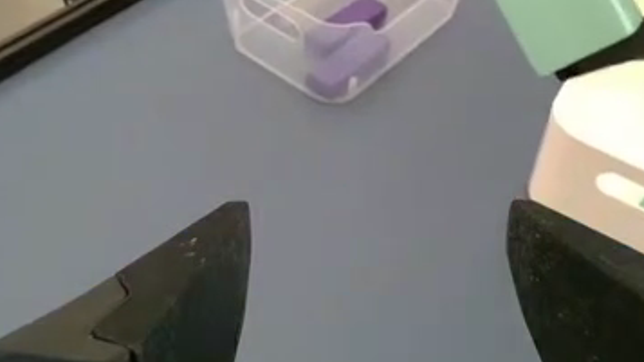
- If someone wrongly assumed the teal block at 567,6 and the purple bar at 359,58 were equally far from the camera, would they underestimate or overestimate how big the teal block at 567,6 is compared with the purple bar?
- overestimate
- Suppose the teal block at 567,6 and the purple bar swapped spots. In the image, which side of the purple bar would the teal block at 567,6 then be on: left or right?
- left
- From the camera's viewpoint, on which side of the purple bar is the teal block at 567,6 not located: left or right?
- left
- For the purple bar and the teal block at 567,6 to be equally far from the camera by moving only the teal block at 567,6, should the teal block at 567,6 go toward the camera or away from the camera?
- away from the camera
